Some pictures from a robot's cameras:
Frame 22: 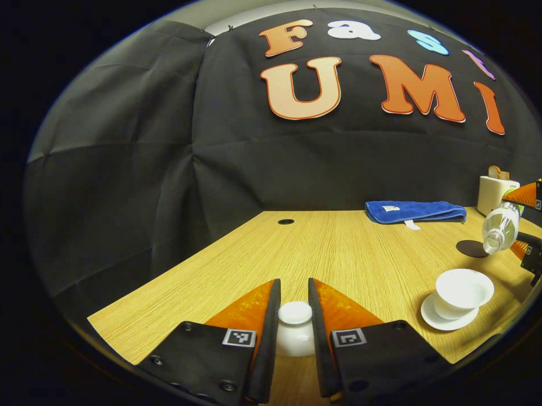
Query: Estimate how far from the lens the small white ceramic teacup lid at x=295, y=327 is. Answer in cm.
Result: Approx. 8.4 centimeters
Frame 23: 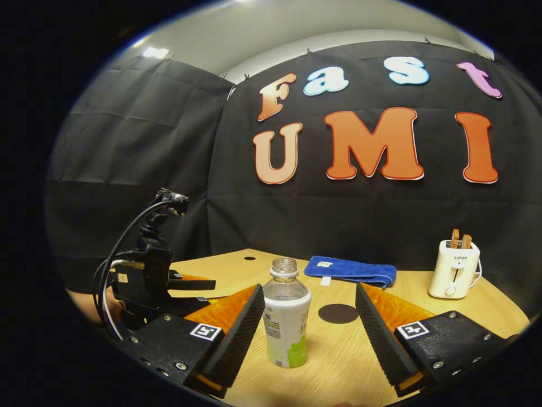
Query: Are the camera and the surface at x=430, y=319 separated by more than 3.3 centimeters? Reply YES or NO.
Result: YES
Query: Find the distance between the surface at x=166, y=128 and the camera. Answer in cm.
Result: Approx. 81.8 centimeters
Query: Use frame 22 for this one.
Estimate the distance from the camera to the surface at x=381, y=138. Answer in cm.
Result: Approx. 48.7 centimeters
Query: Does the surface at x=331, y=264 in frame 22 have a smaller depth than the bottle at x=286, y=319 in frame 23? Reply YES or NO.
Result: NO
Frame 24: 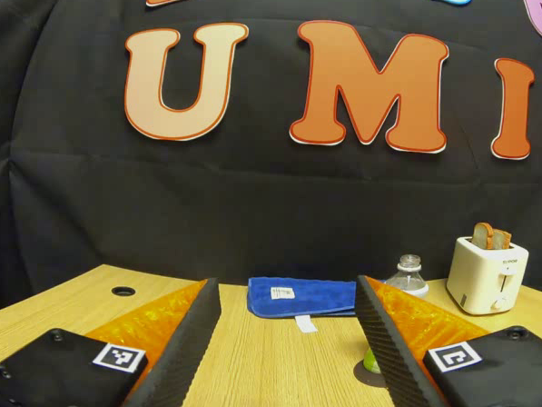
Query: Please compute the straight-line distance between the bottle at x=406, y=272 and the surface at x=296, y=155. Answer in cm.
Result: Approx. 37.1 centimeters
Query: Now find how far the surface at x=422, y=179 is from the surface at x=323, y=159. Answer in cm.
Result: Approx. 22.8 centimeters
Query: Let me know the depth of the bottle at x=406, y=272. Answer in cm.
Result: Approx. 30.1 centimeters
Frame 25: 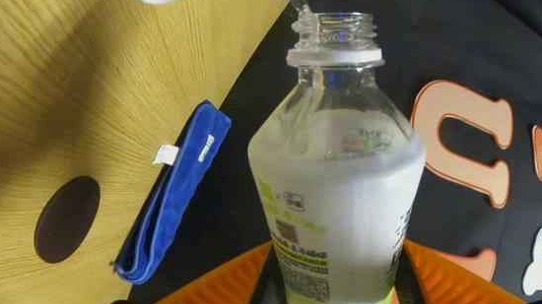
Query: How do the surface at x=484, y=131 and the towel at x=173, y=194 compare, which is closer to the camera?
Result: The towel at x=173, y=194
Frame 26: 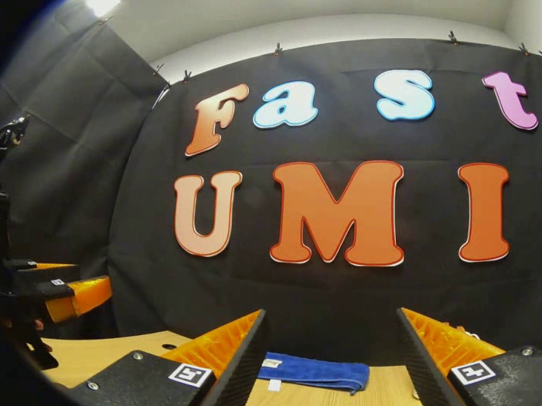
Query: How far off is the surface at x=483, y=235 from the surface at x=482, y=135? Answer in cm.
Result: Approx. 32.6 centimeters
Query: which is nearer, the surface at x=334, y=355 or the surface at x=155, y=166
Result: The surface at x=334, y=355
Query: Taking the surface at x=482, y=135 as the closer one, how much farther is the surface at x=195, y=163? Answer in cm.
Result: Approx. 34.9 centimeters
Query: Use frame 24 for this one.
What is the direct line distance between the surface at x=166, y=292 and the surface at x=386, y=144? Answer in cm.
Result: Approx. 60.1 centimeters
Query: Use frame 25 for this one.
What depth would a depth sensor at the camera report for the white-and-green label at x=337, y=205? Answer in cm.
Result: Approx. 8.7 centimeters
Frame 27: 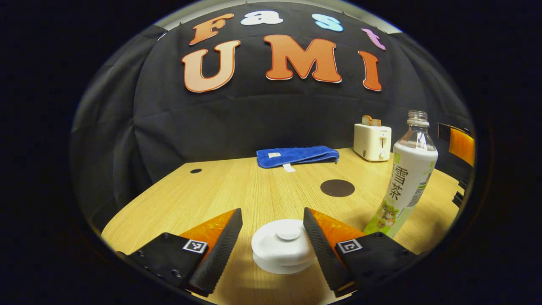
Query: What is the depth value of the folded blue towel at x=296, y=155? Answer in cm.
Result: Approx. 53.6 centimeters
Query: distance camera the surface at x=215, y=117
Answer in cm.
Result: Approx. 55.9 centimeters
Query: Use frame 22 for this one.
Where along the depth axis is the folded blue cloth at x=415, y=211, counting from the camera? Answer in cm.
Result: Approx. 42.5 centimeters
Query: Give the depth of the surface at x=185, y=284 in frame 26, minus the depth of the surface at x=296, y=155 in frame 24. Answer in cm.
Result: 12.6 centimeters
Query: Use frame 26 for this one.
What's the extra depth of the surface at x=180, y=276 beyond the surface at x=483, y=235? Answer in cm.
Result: Approx. 30.4 centimeters
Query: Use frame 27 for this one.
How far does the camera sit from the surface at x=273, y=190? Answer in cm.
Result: Approx. 36.0 centimeters
